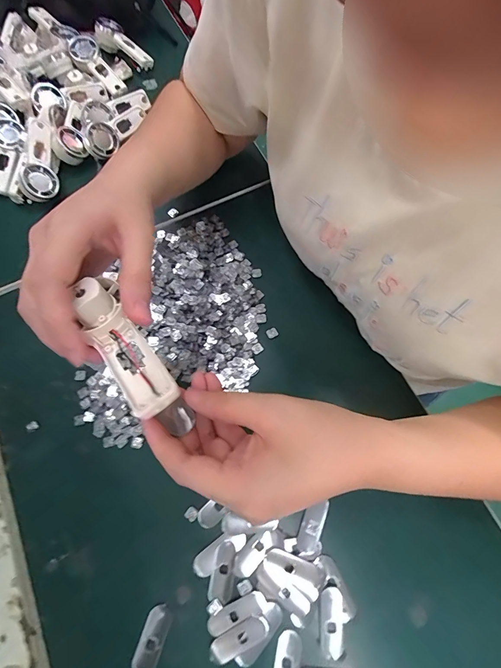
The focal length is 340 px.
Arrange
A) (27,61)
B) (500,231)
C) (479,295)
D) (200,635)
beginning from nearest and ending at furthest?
(500,231), (479,295), (200,635), (27,61)

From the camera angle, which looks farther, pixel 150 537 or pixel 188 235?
pixel 188 235

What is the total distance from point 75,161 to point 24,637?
19.81 inches

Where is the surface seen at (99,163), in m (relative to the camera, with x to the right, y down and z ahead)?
(-0.200, -0.226, 0.444)

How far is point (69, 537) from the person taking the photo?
1.009 feet

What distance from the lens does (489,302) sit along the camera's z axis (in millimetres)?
203

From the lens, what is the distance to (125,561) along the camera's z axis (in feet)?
0.985

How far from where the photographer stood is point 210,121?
0.337 m

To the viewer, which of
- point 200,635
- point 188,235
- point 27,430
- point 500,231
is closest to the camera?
point 500,231

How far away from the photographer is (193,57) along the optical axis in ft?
0.997

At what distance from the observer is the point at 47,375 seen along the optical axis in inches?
14.28

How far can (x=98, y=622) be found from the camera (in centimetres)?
28.5

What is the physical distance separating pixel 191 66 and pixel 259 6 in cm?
11.6

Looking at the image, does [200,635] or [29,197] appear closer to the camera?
[200,635]

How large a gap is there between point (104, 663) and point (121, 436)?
17.9 centimetres

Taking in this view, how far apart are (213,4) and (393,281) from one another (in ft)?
0.807

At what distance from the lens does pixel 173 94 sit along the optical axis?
330 mm

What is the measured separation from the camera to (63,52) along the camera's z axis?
0.451 meters

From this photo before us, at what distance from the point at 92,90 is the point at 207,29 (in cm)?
26.3

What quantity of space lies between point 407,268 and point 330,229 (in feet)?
0.233

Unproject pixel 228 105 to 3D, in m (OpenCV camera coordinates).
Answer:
(-0.020, -0.209, 0.306)

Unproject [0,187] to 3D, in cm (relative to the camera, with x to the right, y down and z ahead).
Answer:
(-30.4, -17.8, 40.7)

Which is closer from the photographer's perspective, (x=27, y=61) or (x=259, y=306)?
(x=259, y=306)
